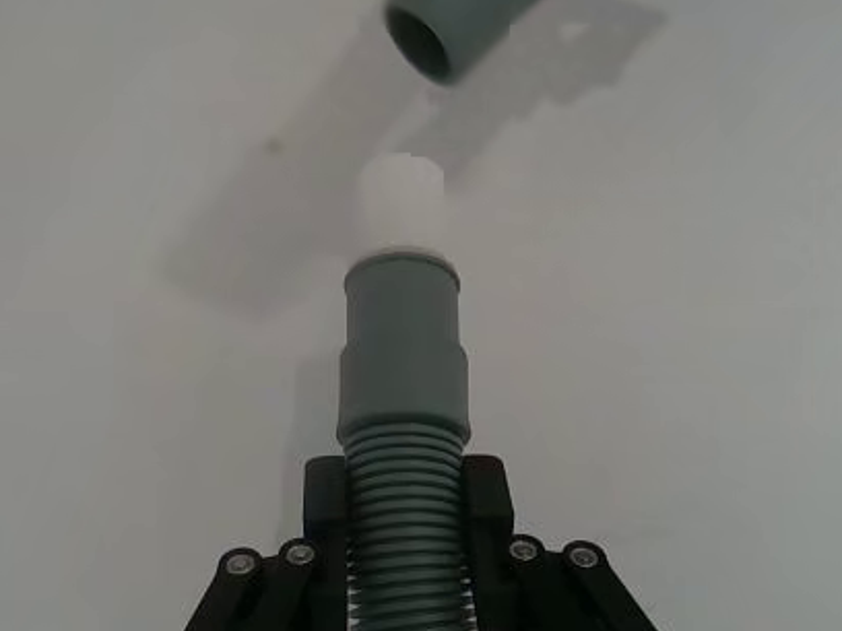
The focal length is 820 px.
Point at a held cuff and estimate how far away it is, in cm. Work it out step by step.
Position in the image: (403, 337)
Edges: (342, 349), (460, 345)
Size in the image = √((460 − 342)² + (349 − 345)²) = 118 px
Actual size ≈ 2.4 cm
Depth = focal length × actual size / size in the image = 820 × 2.4 / 118 = 16.7 cm
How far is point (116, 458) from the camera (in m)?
0.20
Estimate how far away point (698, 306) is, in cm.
20.6
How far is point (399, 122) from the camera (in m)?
0.24
